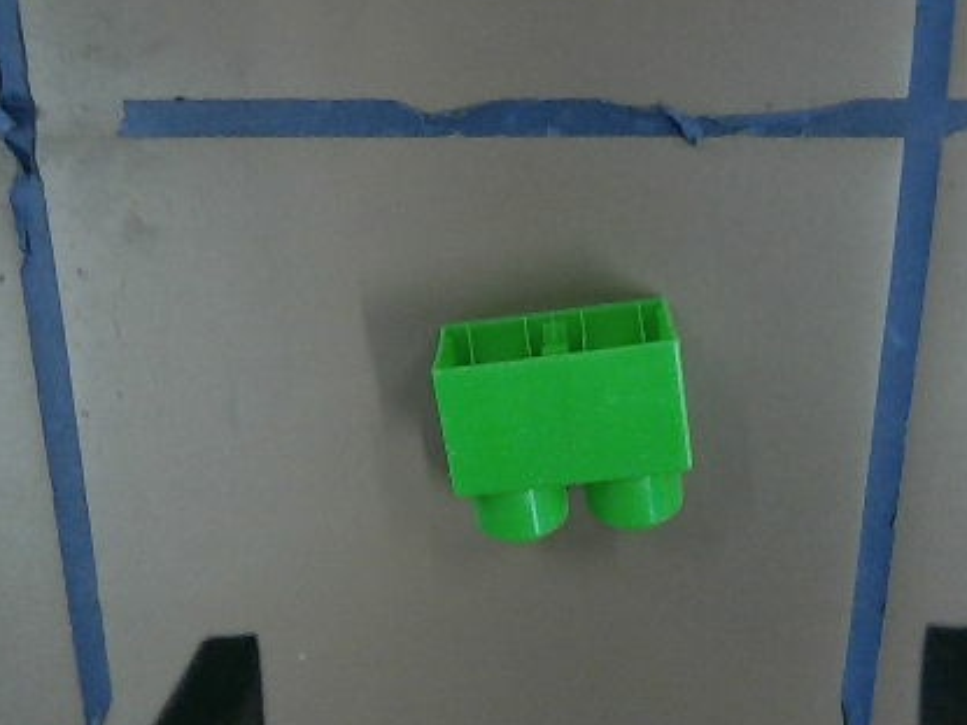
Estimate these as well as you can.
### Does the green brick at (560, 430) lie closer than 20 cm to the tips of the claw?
yes

